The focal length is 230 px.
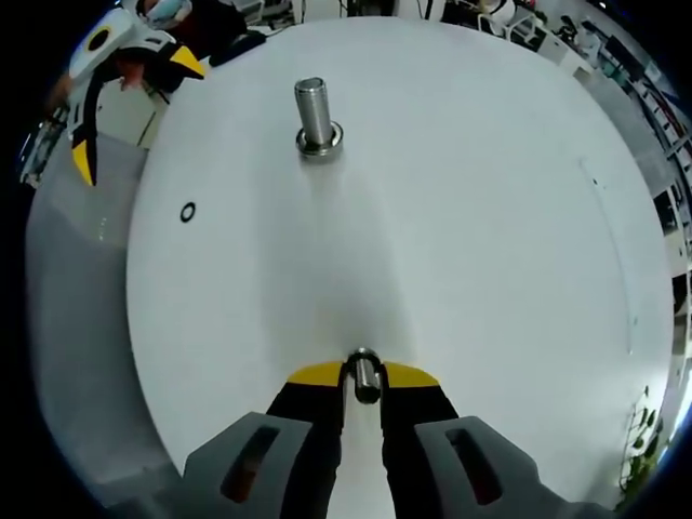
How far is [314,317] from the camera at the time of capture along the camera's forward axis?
0.137 m

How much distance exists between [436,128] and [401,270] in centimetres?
13.7

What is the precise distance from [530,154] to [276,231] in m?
0.258

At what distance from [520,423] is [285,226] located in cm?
24.0

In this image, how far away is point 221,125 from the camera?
0.180 metres

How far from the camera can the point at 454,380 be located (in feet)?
0.413

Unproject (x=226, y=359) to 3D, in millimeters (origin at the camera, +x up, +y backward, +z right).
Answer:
(-66, -131, -88)

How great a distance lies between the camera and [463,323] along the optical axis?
5.29 inches

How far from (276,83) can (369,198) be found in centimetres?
19.6

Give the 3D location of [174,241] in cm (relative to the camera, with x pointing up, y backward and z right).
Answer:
(1.9, -15.1, -15.3)

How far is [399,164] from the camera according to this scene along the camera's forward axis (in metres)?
0.161

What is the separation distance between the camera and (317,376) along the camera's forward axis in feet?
0.288

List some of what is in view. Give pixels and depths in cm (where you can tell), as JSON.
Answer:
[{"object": "large bolt", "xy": [314, 114], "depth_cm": 11.9}, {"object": "small bolt", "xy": [364, 382]}]

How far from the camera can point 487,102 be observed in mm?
186

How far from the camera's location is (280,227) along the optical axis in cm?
15.1

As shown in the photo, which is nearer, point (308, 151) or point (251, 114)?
point (308, 151)

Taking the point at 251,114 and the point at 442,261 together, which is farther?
the point at 251,114
